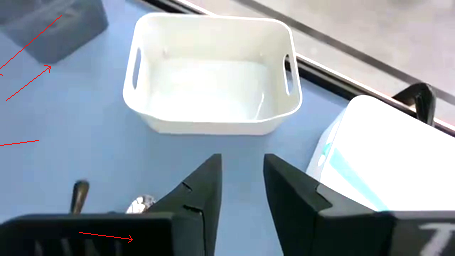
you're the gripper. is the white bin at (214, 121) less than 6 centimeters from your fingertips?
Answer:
no
